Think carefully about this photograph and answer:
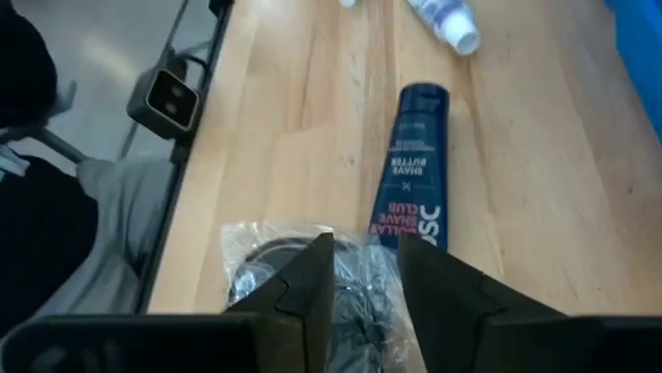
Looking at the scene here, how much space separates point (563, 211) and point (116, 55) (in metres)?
3.21

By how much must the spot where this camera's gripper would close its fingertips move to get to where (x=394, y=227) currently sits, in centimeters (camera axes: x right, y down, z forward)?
(2.1, 0.2, 6.2)

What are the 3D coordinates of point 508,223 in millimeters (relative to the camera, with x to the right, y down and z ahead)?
(84, 17, 158)

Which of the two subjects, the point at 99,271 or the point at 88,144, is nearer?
the point at 99,271

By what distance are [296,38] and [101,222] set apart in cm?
56.4

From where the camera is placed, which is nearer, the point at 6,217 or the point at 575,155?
the point at 575,155

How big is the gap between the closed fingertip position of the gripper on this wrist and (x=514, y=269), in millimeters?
83

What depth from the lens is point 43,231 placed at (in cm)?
57.0

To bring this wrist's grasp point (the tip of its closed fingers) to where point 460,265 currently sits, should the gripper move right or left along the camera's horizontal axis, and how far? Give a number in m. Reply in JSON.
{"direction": "right", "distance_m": 0.019}

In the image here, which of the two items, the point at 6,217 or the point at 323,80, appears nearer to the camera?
the point at 323,80

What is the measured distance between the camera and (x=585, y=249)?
14.0 cm

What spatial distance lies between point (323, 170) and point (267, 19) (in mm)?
200

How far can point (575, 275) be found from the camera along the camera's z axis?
0.14m

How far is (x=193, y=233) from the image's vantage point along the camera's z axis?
9.68 inches

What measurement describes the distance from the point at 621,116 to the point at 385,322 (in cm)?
14.7

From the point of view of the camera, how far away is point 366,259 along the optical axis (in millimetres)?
165

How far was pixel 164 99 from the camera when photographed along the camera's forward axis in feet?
0.90

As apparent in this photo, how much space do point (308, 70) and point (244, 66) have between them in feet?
0.25

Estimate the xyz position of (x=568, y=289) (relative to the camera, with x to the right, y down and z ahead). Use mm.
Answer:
(98, 42, 137)

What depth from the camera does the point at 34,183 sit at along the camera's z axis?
1.978 feet

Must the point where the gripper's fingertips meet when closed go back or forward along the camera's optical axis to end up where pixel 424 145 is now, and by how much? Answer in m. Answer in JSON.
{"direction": "forward", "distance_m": 0.062}

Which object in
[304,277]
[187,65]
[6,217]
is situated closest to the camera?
[304,277]

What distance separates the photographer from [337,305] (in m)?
0.15

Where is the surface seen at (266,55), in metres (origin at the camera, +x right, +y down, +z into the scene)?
(-0.060, -0.121, 0.304)

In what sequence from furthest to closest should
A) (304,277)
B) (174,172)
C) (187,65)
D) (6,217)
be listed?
(6,217) > (187,65) > (174,172) > (304,277)

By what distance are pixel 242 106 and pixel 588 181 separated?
9.68 inches

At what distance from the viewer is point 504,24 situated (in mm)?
207
